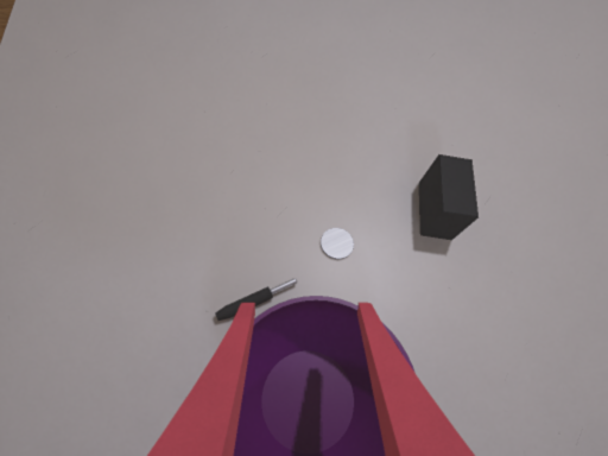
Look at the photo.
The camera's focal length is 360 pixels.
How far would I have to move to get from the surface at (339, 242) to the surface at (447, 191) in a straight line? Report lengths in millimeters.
77
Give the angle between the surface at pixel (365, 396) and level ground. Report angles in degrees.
58
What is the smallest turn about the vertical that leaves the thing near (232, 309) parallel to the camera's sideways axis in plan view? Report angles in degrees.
27
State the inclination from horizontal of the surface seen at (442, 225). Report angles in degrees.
90
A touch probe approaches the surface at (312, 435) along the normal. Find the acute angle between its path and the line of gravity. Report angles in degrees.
0
